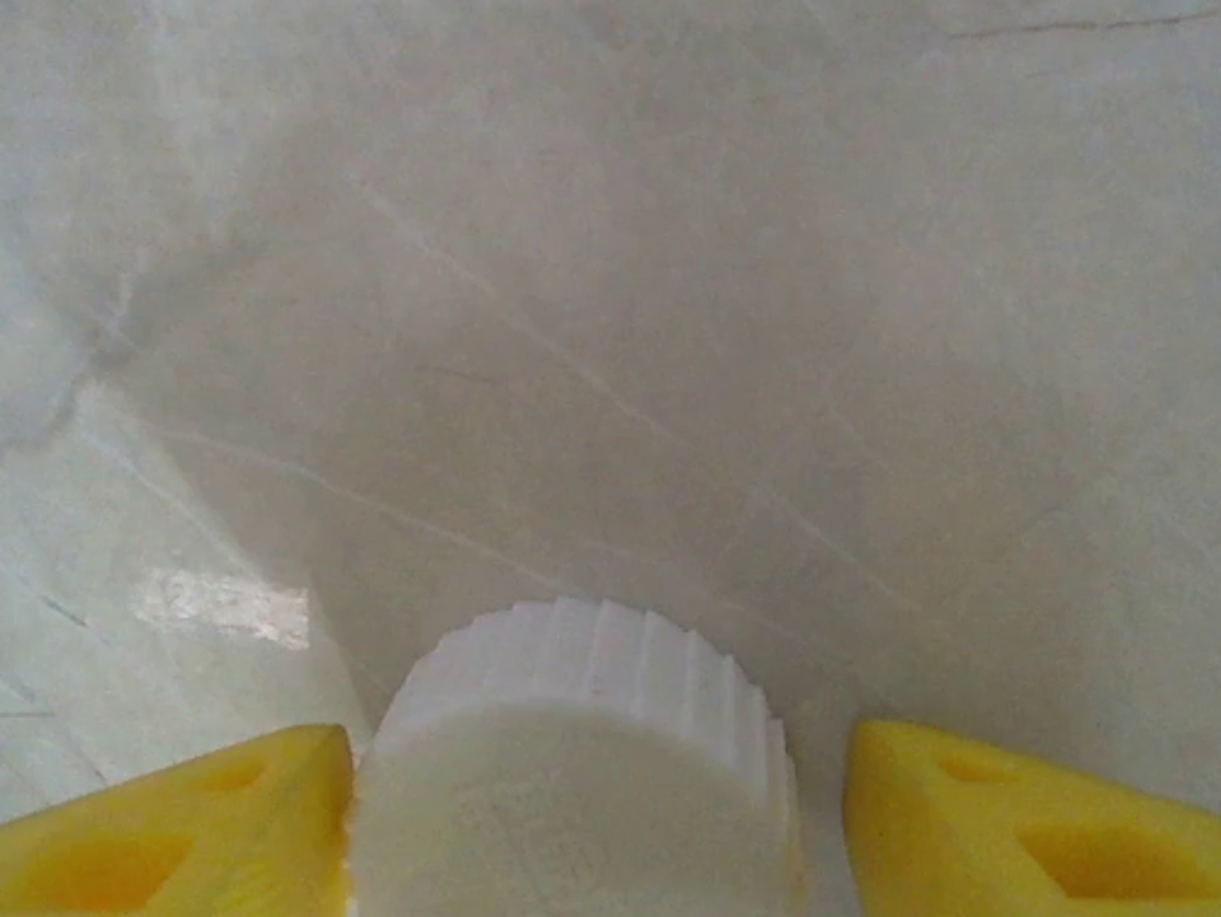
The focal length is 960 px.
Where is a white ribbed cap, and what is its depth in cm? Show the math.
Pixel: (575, 801)
Endpoints: (358, 796), (796, 796)
Size in pixels = 796 − 358 = 438 px
Real size ≈ 3.8 cm
Distance = focal length × real size / size in pixels = 960 × 3.8 / 438 = 8.3 cm
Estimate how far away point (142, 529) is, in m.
0.09
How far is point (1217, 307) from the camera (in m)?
0.07
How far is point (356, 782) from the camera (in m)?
0.09
